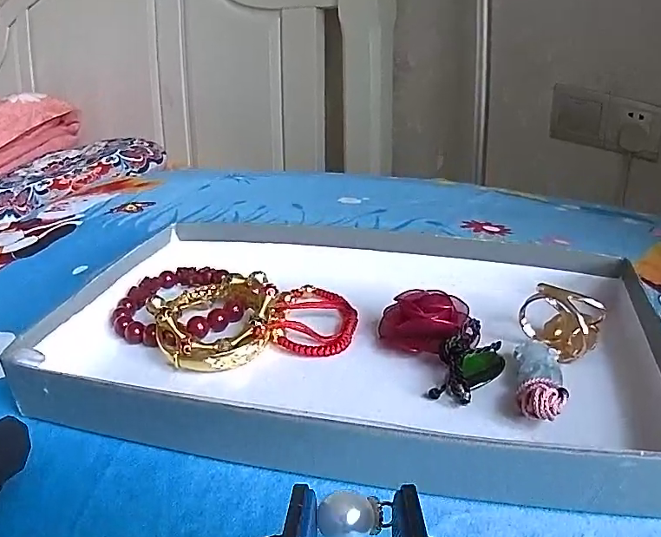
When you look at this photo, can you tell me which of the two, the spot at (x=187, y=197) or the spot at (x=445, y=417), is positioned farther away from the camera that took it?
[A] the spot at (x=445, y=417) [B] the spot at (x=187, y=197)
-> [B] the spot at (x=187, y=197)
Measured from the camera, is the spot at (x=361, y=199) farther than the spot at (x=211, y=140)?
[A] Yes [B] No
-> [B] No
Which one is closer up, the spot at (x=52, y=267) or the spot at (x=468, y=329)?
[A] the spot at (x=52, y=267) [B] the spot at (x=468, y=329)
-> [B] the spot at (x=468, y=329)
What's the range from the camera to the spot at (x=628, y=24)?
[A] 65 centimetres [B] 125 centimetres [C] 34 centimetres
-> [A] 65 centimetres
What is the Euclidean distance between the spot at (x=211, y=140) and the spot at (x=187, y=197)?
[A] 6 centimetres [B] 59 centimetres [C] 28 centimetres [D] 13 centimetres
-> [B] 59 centimetres
